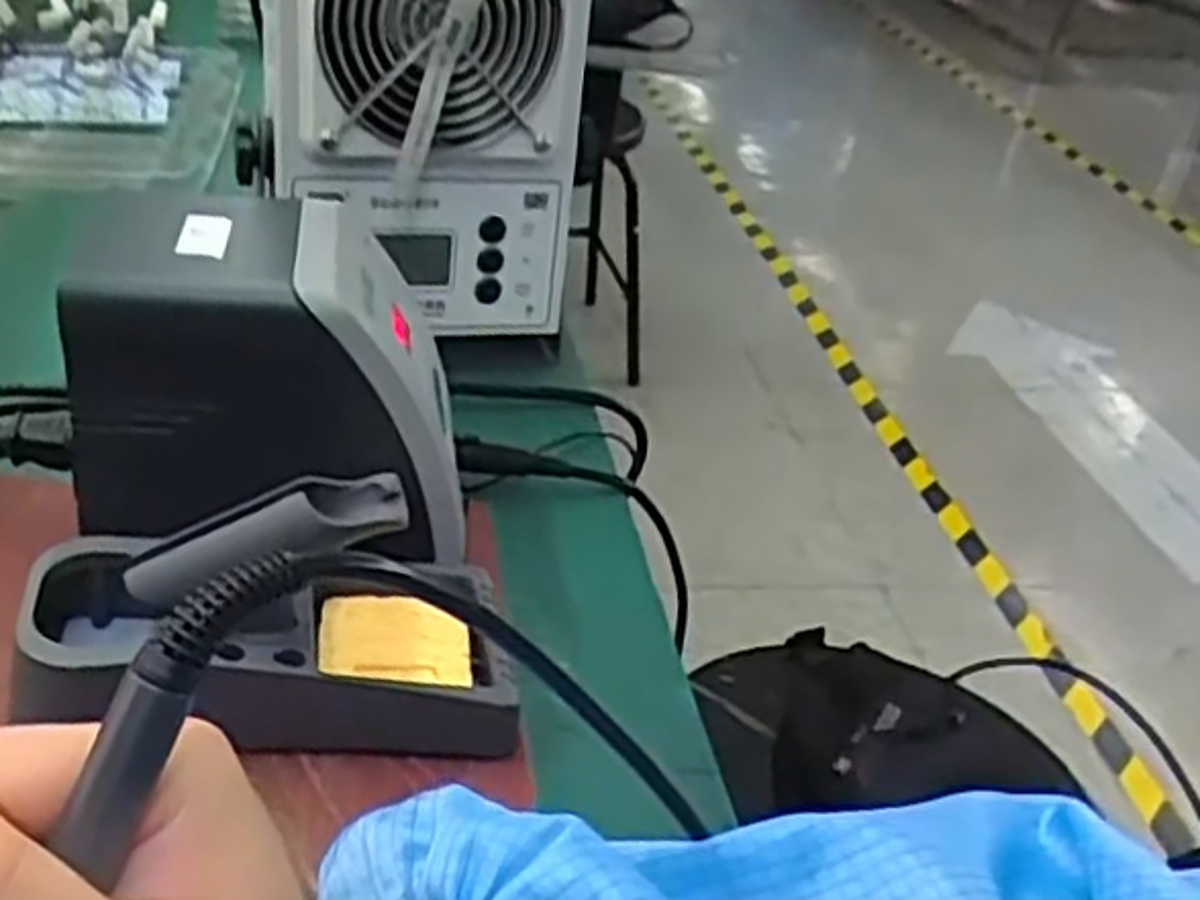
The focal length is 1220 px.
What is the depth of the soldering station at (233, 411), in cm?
45.4
